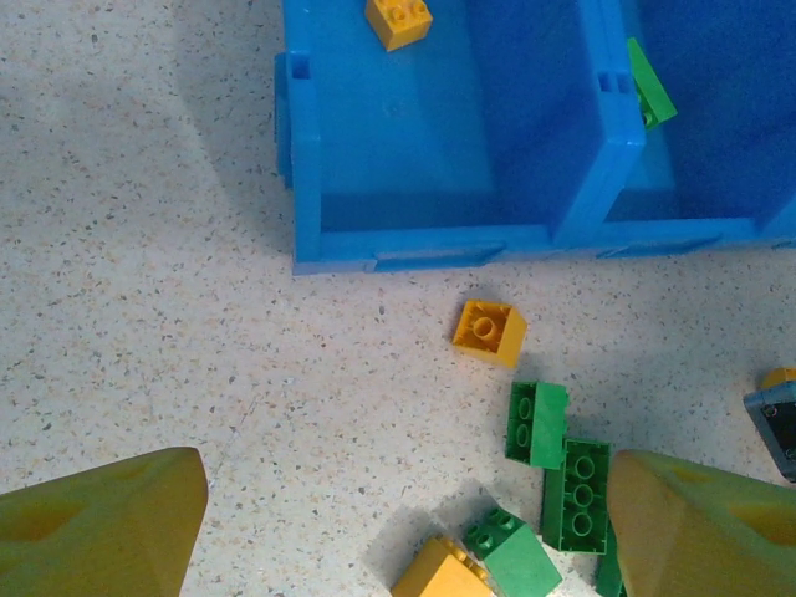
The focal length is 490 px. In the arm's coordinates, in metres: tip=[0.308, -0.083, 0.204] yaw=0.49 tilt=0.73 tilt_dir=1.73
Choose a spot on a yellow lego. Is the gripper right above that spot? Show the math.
Yellow lego: at (399, 21)
Where the gripper would land: (312, 424)
Error right in the image ≈ 0.042 m
Error up in the image ≈ 0.249 m
Image right, in the arm's axes = (cos(yaw), sin(yaw)) = (cos(0.49), sin(0.49)) = (0.882, 0.471)
Image up, in the arm's axes = (-sin(yaw), cos(yaw)) = (-0.471, 0.882)
Move = error right · image right + error up · image up = 0.042 · (0.882, 0.471) + 0.249 · (-0.471, 0.882) = (-0.080, 0.239) m
New position = tip + move = (0.308, -0.083) + (-0.080, 0.239) = (0.228, 0.156) m
Distance to move = √((-0.080)² + 0.239²) = 0.252 m
Lined up (within 0.02 m)? 0.252 ≥ 0.02, so no
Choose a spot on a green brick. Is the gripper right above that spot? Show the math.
Green brick: at (537, 423)
Where the gripper would land: (312, 424)
Error right in the image ≈ 0.124 m
Error up in the image ≈ 0.002 m
Image right, in the arm's axes = (cos(yaw), sin(yaw)) = (cos(0.49), sin(0.49)) = (0.882, 0.471)
Image up, in the arm's axes = (-sin(yaw), cos(yaw)) = (-0.471, 0.882)
Move = error right · image right + error up · image up = 0.124 · (0.882, 0.471) + 0.002 · (-0.471, 0.882) = (0.108, 0.060) m
New position = tip + move = (0.308, -0.083) + (0.108, 0.060) = (0.416, -0.023) m
Distance to move = √(0.108² + 0.060²) = 0.124 m
Lined up (within 0.02 m)? 0.124 ≥ 0.02, so no
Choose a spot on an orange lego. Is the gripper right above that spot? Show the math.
Orange lego: at (440, 571)
Where the gripper would land: (312, 424)
Error right in the image ≈ 0.066 m
Error up in the image ≈ -0.074 m
Image right, in the arm's axes = (cos(yaw), sin(yaw)) = (cos(0.49), sin(0.49)) = (0.882, 0.471)
Image up, in the arm's axes = (-sin(yaw), cos(yaw)) = (-0.471, 0.882)
Move = error right · image right + error up · image up = 0.066 · (0.882, 0.471) + (-0.074) · (-0.471, 0.882) = (0.093, -0.034) m
New position = tip + move = (0.308, -0.083) + (0.093, -0.034) = (0.401, -0.117) m
Distance to move = √(0.093² + (-0.034)²) = 0.099 m
Lined up (within 0.02 m)? 0.099 ≥ 0.02, so no
